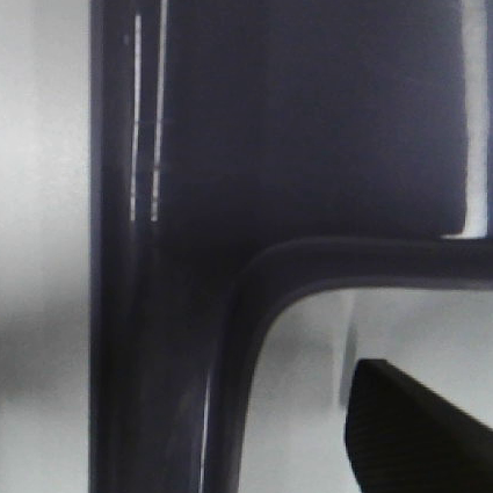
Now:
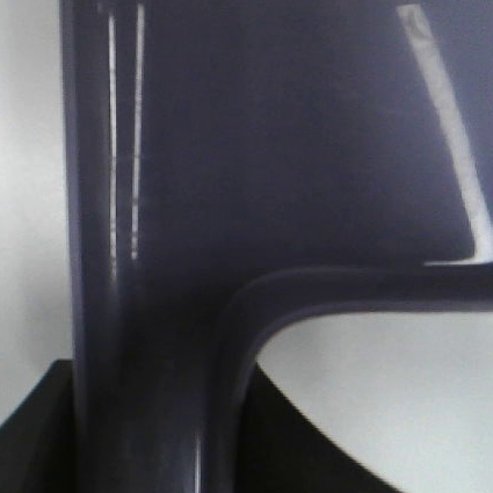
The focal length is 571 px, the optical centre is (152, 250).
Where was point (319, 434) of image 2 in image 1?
on the gripper
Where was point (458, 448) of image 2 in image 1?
out of view
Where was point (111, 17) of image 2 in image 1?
out of view
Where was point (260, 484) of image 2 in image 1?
on the gripper
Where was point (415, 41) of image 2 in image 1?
out of view
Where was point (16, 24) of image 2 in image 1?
out of view
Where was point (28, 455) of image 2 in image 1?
on the gripper
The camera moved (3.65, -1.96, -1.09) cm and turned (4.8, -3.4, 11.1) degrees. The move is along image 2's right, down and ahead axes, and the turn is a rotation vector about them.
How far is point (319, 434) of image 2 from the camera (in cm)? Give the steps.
Same point in image 1: it moves with the camera, so can't triangulate
Estimated depth ~ 8.9 cm
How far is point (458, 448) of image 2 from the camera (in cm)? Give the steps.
Same point in image 1: out of view, so can't triangulate
Estimated depth ~ 15.4 cm
